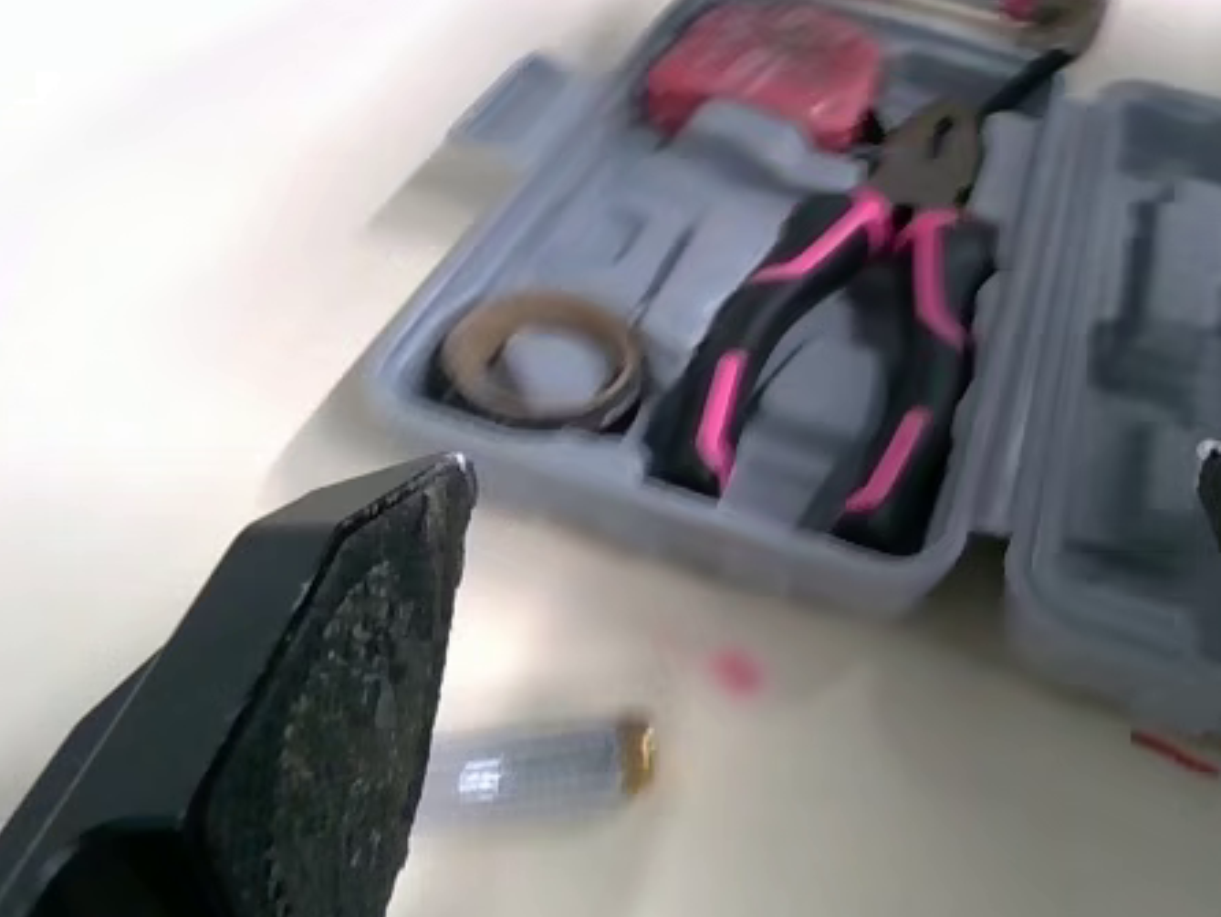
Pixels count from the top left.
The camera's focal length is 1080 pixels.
In reality, the tape roll is 4.0 centimetres wide.
Seen from the camera, of the tape roll and the grey plastic tool case the further one is the grey plastic tool case.
distance from the tape roll @ (x=472, y=349) to the pliers @ (x=904, y=225) is roughly 11.2 centimetres
